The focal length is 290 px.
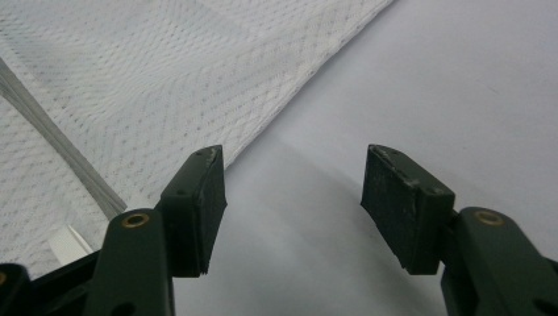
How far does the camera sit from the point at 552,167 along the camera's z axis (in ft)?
0.360

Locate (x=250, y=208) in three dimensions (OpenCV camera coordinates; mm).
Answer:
(-12, 22, 128)

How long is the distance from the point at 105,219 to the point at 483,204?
6.43 inches

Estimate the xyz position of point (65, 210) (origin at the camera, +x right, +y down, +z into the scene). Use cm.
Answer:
(-11.1, 2.7, 14.8)

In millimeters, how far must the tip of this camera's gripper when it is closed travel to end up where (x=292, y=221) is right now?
21

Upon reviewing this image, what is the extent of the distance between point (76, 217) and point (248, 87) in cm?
10.9

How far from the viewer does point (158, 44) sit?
19.4 centimetres

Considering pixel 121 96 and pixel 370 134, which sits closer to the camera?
pixel 370 134

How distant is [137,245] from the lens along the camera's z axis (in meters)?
0.060

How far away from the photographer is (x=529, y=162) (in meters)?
0.113

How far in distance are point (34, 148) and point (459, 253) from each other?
21.7 cm

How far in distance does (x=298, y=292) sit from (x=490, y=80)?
12.8 cm

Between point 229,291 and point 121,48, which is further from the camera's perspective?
point 121,48

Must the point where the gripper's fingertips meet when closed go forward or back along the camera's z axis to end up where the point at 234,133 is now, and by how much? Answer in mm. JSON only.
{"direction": "forward", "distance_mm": 34}

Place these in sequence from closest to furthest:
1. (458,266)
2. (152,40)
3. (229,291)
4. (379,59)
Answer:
(458,266) < (229,291) < (379,59) < (152,40)

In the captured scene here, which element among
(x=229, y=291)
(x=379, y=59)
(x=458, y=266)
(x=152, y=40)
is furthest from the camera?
(x=152, y=40)

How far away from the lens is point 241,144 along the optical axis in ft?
0.465

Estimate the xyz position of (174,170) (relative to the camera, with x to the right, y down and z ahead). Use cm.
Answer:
(-5.0, 0.6, 13.9)

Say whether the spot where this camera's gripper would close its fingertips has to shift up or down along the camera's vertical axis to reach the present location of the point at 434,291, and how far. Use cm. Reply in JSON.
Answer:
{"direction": "down", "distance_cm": 3.9}

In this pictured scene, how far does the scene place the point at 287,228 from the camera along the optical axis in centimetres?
12.1

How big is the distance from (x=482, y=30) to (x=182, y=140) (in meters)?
0.164

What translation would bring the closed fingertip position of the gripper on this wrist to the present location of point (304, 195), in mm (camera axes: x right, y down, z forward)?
(3, 8, 14)

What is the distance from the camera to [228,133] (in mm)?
147

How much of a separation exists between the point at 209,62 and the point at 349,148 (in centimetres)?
9.9

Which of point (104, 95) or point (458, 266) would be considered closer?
point (458, 266)

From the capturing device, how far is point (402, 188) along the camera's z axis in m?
0.078

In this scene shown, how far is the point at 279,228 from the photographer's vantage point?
0.400 feet
